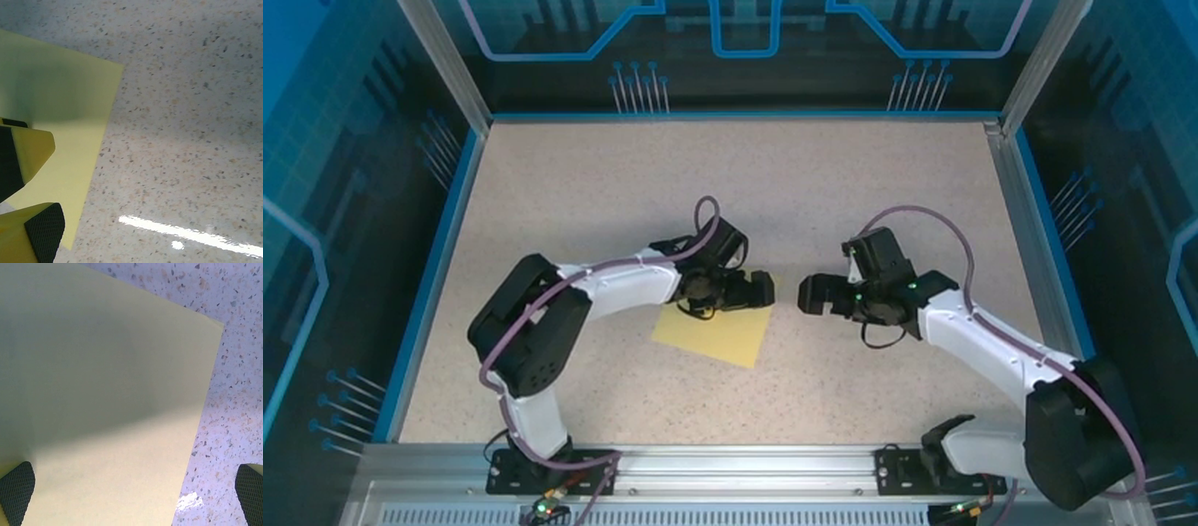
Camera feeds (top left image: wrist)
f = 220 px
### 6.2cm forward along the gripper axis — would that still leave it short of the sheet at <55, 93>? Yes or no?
yes

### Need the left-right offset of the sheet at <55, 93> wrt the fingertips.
11.2cm left

